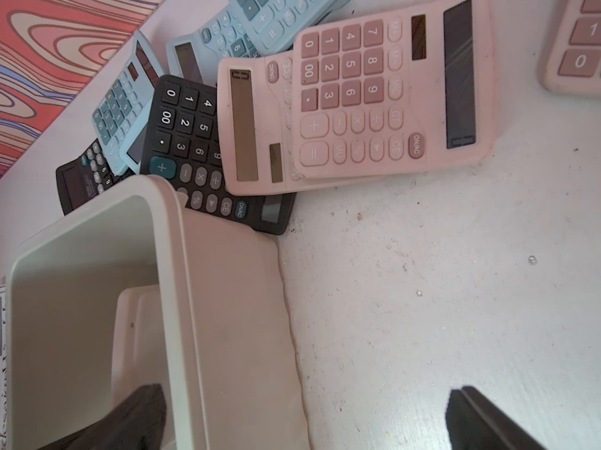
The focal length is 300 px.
In this image, is the black calculator at (180, 156) less than 10 centimeters from the tips of the fingers? Return a boolean.
false
the move, not forward, that aims the claw at the pink calculator at (394, 74) in centimeters?
6.1 centimeters to the right and 9.0 centimeters up
Teleop check — nudging the hand 12 centimeters forward, would it still be short of the pink calculator at (394, 74)? Return a boolean.
true
